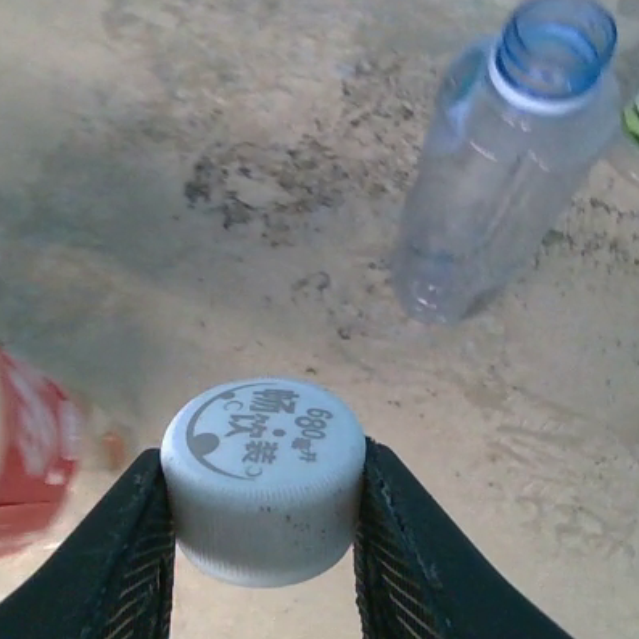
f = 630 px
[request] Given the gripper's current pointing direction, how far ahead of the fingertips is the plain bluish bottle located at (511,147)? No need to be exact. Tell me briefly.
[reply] 11 cm along the approach axis.
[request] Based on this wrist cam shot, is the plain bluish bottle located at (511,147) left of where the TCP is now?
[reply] nope
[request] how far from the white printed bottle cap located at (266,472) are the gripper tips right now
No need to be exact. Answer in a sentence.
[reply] That's about 1 cm.
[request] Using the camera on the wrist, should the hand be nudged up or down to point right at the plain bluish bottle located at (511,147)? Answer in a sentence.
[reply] Move up in the image.
